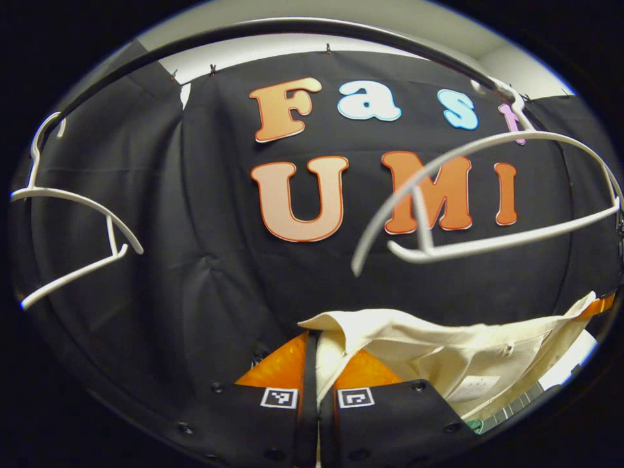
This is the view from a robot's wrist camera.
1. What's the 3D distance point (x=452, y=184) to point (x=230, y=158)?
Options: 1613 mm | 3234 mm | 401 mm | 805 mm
805 mm
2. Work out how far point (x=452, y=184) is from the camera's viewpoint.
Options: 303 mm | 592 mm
592 mm
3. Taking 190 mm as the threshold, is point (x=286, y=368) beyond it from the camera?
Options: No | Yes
No
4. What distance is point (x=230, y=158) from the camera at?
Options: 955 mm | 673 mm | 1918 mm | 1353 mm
673 mm
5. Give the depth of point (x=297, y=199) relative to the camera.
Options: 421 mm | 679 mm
679 mm
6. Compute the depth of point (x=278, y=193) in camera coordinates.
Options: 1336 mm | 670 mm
670 mm
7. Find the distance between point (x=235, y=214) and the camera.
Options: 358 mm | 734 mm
734 mm
